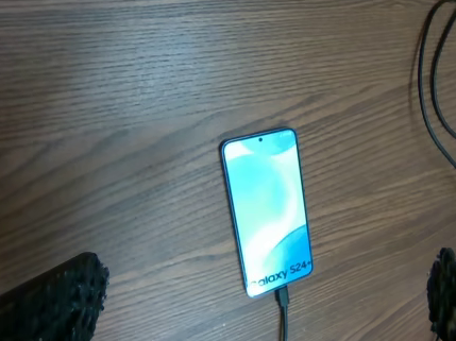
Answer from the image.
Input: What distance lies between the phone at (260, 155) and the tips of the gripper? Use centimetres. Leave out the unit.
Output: 22.5
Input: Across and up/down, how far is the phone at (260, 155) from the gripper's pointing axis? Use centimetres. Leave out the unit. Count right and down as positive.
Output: (-1.0, 7.2)
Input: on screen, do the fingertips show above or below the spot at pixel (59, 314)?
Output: above
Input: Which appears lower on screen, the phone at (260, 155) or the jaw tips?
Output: the jaw tips
